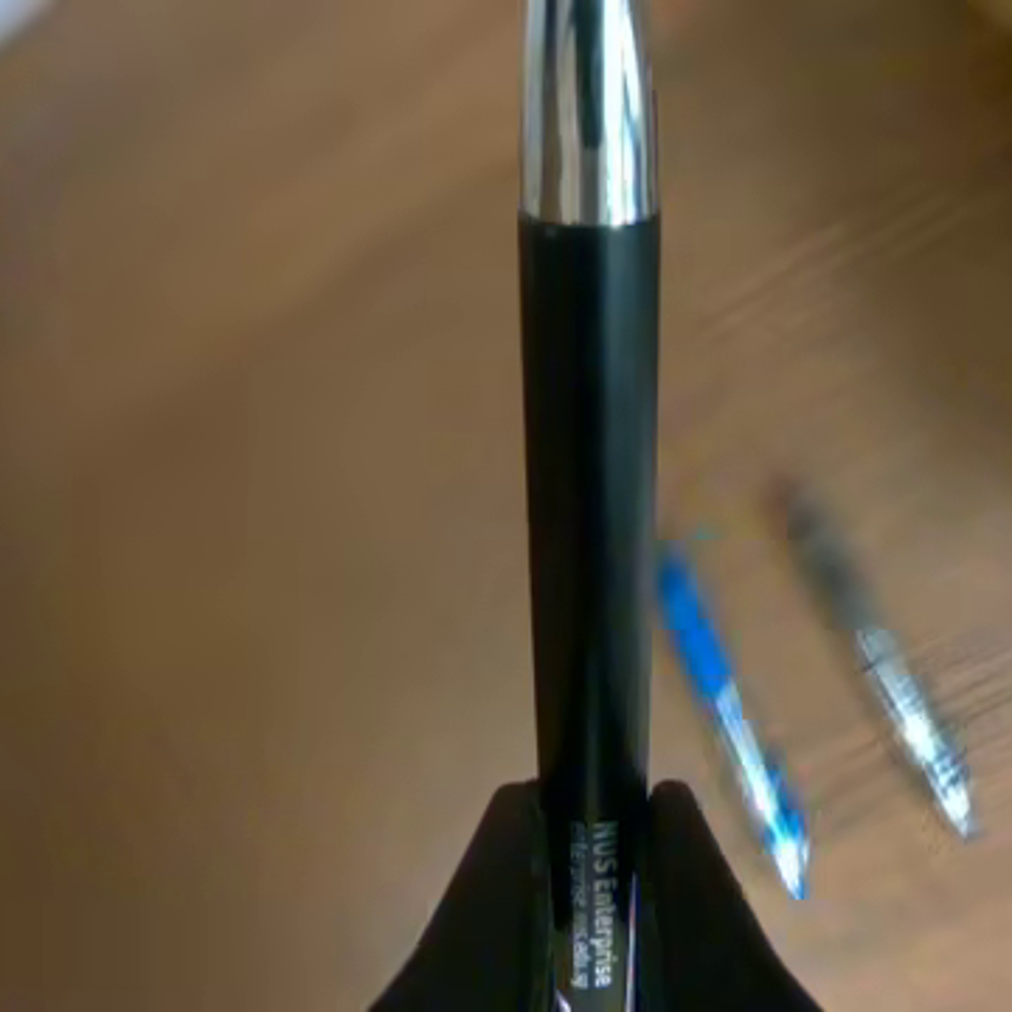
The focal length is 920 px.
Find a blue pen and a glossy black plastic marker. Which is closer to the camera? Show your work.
Blue pen: pixel (704, 659), depth ≈ 33.5 cm
Glossy black plastic marker: pixel (591, 721), depth ≈ 8.2 cm
Compare the depths: 8.2 < 33.5
Closer to the camera: glossy black plastic marker
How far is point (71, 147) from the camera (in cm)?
33.9
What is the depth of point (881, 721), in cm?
33.0
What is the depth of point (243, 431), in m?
0.345
